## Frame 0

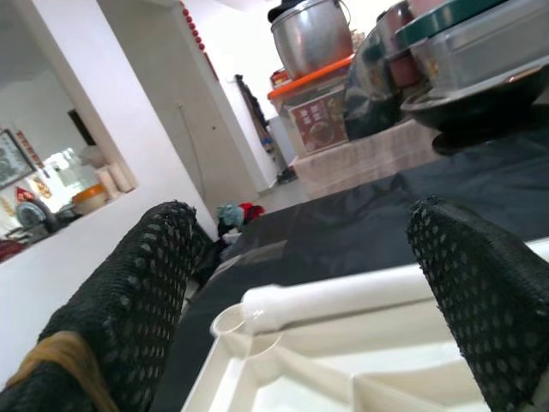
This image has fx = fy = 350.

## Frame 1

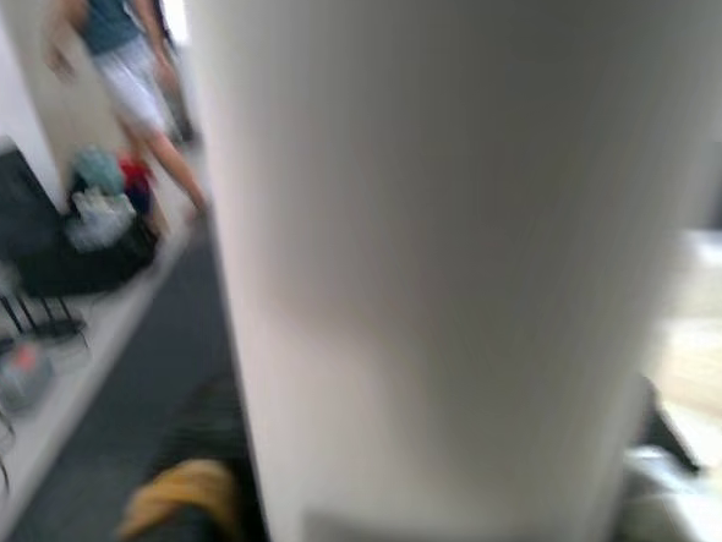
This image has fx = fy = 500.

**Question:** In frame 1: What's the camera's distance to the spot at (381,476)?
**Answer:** Approximately 6.2 centimetres.

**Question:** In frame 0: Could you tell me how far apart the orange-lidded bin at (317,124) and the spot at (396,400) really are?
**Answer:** Close to 103.3 centimetres.

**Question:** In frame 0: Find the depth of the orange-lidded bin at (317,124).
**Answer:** The orange-lidded bin at (317,124) sits about 118.8 centimetres away.

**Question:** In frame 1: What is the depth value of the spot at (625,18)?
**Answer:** It's roughly 4.2 centimetres from the lens.

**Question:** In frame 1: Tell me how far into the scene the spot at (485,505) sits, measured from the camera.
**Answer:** Estimated at 6.2 centimetres.

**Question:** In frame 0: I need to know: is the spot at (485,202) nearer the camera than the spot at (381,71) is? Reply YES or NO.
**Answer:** YES.

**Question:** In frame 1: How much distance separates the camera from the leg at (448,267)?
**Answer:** Looks like 4.9 centimetres.

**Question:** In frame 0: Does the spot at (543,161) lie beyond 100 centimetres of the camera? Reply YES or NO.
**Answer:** NO.

